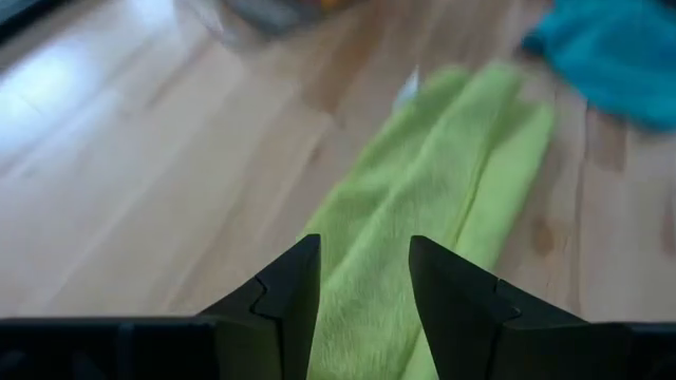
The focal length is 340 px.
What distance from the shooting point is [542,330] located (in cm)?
4.8

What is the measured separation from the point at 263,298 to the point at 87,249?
22.0cm

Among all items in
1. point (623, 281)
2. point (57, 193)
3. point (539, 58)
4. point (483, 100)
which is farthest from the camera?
point (539, 58)

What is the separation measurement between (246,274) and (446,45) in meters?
0.325

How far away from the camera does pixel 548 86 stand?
379 millimetres

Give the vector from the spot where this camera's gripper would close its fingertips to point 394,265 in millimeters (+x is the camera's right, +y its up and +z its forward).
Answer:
(30, -34, 142)

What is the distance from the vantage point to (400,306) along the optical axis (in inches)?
9.35

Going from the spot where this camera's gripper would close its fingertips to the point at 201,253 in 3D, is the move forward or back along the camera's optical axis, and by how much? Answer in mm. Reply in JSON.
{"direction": "forward", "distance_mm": 124}

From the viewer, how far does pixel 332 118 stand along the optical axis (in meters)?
0.308

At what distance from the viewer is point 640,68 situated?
0.376 metres

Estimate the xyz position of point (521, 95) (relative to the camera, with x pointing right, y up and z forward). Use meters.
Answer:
(0.194, 0.105, 0.364)

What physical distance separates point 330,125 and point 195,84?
0.409 ft

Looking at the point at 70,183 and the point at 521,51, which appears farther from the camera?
the point at 521,51

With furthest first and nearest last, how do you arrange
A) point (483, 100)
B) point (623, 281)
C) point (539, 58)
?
point (539, 58), point (483, 100), point (623, 281)

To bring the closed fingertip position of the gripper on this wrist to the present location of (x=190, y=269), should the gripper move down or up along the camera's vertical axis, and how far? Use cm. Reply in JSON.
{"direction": "down", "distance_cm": 3.2}

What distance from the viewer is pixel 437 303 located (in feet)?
0.271

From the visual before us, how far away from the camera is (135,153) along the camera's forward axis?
26.2 centimetres

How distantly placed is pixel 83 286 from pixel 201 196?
9.0cm

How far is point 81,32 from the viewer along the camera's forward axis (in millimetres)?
311

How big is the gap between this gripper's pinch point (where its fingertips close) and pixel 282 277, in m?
0.042

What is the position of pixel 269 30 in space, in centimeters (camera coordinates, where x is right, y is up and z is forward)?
(-7.3, 16.9, 35.2)

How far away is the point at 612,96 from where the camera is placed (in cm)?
36.5

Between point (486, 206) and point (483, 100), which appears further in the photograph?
point (483, 100)

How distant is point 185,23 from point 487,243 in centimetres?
34.9

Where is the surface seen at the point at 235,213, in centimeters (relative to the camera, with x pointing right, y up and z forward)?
(-7.8, -1.5, 25.2)

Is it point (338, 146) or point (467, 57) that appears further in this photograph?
point (467, 57)

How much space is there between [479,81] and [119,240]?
35.9 cm
